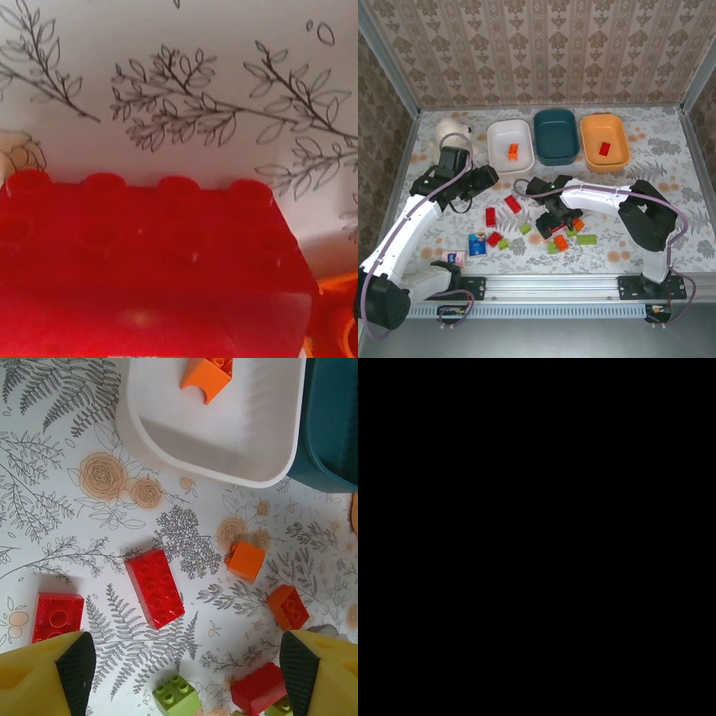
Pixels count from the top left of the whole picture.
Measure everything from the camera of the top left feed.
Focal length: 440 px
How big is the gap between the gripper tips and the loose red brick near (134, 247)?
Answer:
1.9 cm
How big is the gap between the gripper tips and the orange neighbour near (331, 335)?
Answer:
4.5 cm
